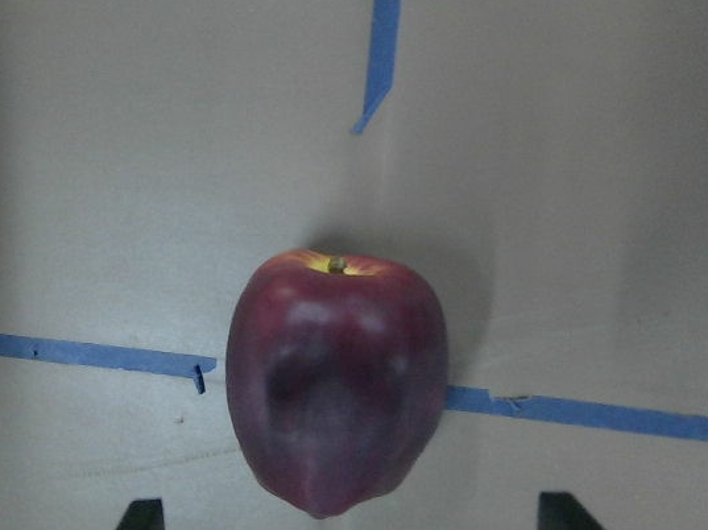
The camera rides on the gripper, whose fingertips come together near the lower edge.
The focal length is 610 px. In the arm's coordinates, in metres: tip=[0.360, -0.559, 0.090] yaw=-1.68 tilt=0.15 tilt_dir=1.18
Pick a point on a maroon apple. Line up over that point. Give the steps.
Maroon apple: at (336, 381)
Spot straight below the gripper: (354, 469)
Error right in the picture ≈ -0.004 m
Error up in the picture ≈ 0.028 m
Picture right, in the arm's axes = (cos(yaw), sin(yaw)) = (cos(-1.68), sin(-1.68)) = (-0.109, -0.994)
Picture up, in the arm's axes = (-sin(yaw), cos(yaw)) = (0.994, -0.109)
Move = error right × picture right + error up × picture up = -0.004 × (-0.109, -0.994) + 0.028 × (0.994, -0.109) = (0.028, 0.001) m
Target = tip + move = (0.360, -0.559) + (0.028, 0.001) = (0.388, -0.558) m
Distance to move = √(0.028² + 0.001²) = 0.028 m
Lined up before moving (within 0.02 m)? 0.028 ≥ 0.02, so no
